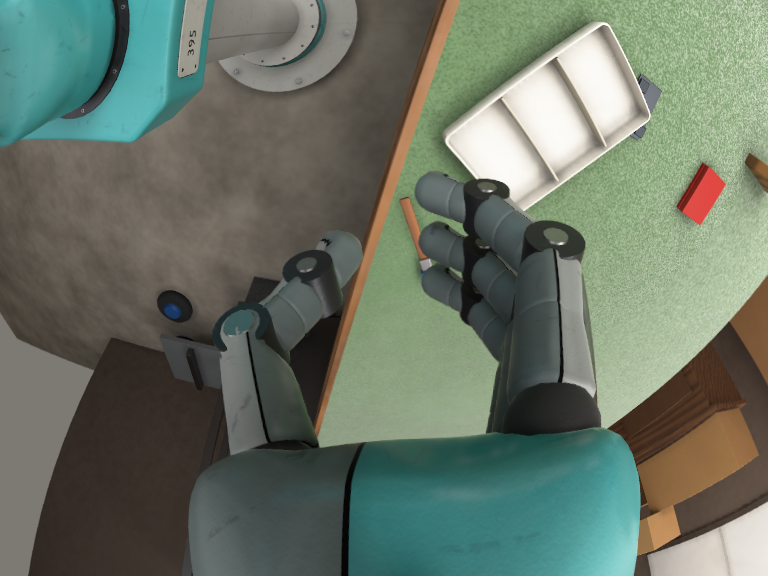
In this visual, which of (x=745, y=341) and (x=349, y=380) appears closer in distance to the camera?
(x=349, y=380)

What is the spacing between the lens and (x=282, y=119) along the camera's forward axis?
1.045 meters

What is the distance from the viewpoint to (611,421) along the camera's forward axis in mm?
1063

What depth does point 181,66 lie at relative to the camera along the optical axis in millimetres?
212

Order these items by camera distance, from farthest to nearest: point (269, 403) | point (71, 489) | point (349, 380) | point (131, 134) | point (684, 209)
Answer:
point (71, 489) → point (349, 380) → point (684, 209) → point (131, 134) → point (269, 403)

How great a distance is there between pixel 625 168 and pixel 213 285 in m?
1.691

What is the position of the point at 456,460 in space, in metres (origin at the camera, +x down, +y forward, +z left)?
(0.020, 0.035, -0.008)

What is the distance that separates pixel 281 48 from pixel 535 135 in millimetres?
790

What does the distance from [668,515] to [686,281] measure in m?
1.447

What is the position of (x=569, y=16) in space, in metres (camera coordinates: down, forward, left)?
(-0.320, 0.267, -0.219)

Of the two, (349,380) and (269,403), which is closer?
(269,403)

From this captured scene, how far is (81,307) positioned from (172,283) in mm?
974

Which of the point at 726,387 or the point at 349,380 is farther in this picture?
the point at 726,387

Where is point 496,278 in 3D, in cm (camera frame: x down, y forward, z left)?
(-0.3, 9.3, -3.2)

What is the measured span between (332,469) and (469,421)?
0.995 metres

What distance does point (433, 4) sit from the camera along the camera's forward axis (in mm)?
787

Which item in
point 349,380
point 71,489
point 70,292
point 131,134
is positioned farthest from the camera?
point 70,292

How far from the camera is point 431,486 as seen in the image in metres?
0.031

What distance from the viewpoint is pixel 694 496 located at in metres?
1.404

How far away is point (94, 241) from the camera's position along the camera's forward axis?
1.330 m

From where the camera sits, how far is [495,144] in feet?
1.273

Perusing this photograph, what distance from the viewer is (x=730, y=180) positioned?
383 millimetres

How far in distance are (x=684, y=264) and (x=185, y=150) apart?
1.590 metres
